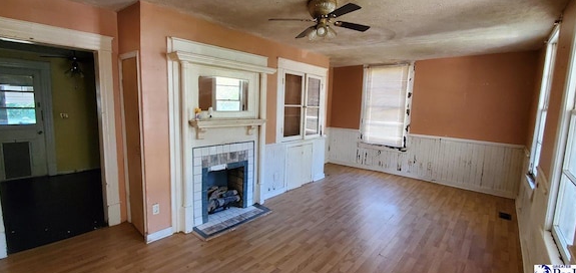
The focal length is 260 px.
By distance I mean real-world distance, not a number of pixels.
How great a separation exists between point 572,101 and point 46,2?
429cm

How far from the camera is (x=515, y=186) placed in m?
4.43

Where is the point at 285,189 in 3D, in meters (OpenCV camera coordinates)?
(-0.05, 0.89, 4.35)

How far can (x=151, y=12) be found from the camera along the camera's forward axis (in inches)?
96.4

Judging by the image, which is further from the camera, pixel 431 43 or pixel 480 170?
pixel 480 170

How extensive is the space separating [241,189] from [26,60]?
14.2 ft

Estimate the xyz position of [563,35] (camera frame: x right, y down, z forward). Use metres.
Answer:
(2.43, -0.89, 2.37)

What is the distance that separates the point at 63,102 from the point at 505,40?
7256 mm

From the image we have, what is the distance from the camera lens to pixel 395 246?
9.28 ft

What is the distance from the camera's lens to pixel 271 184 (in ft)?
13.5

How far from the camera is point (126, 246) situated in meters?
2.54

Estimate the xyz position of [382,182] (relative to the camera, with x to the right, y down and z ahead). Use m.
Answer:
(1.82, 0.89, 5.08)

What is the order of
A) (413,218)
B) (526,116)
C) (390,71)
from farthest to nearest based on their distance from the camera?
(390,71) > (526,116) > (413,218)

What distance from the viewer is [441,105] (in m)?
5.03

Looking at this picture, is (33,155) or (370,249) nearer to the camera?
(370,249)

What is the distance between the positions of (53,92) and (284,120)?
4287mm

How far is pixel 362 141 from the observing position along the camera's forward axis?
6.02 metres

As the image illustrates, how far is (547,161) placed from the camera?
2.26m

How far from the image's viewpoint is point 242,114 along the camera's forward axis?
3.36 metres

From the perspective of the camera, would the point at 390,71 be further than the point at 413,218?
Yes

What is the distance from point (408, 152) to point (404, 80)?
1.48 meters

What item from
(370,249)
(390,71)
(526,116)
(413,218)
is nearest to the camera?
(370,249)

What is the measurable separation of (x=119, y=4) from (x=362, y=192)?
4.23 meters
